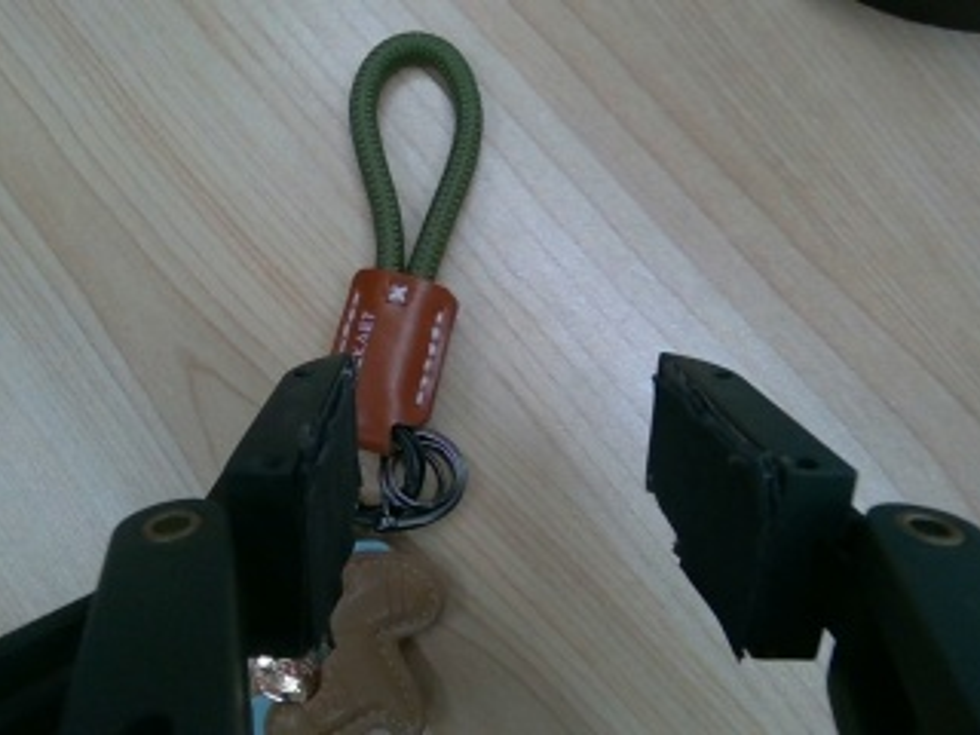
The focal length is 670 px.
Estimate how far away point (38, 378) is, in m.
0.17
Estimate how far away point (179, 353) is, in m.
0.17
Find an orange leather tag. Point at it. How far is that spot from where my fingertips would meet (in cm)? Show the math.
Where the fingertips would meet: pixel (501, 405), depth ≈ 11.2 cm
Orange leather tag: pixel (399, 313), depth ≈ 14.8 cm
Ahead = object depth − fingertip depth = 14.8 − 11.2 = 3.6 cm
Right of the fingertips ≈ -2.0 cm
Down from the fingertips ≈ -1.8 cm
Distance = √(ahead² + right² + down²) = √(3.6² + (-2.0)² + (-1.8)²) = 4.5 cm
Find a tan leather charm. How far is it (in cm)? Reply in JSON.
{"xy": [365, 699], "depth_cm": 14.8}
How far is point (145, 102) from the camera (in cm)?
17.3
